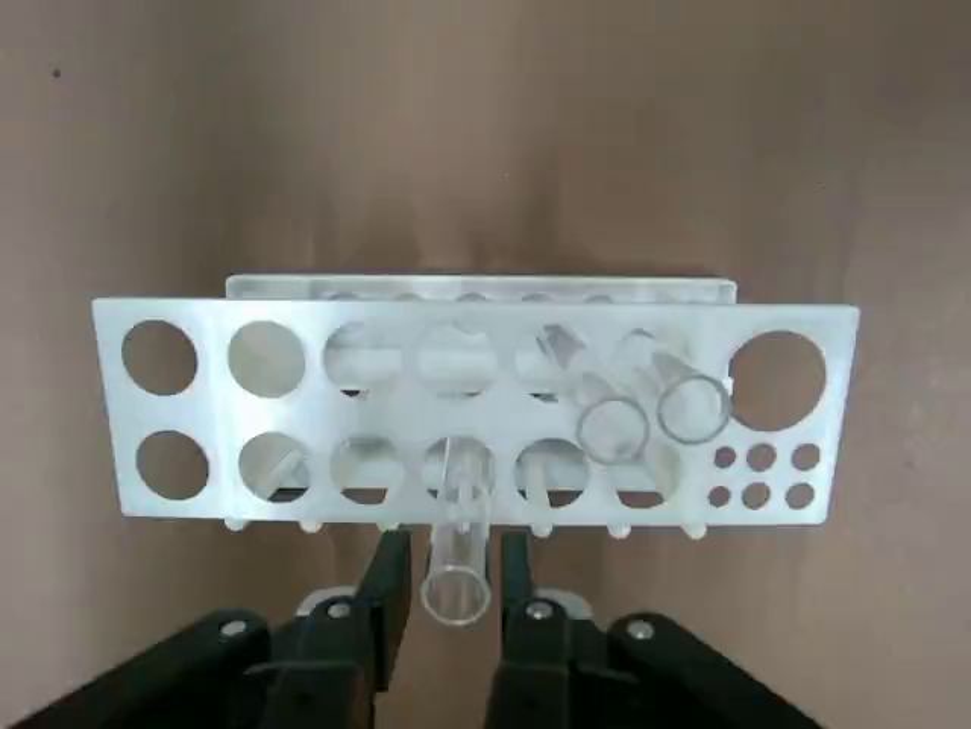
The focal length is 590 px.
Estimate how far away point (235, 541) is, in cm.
29.5
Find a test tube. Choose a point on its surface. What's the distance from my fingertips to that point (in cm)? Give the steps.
Where the fingertips would meet: pixel (457, 564), depth ≈ 15.6 cm
Test tube: pixel (457, 596), depth ≈ 13.1 cm
Ahead = object depth − fingertip depth = 13.1 − 15.6 = -2.5 cm
Right of the fingertips ≈ 0.1 cm
Down from the fingertips ≈ -0.1 cm
Total distance = √(ahead² + right² + down²) = √((-2.5)² + 0.1² + (-0.1)²) = 2.5 cm
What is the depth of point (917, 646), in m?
0.302
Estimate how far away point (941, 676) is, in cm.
30.6
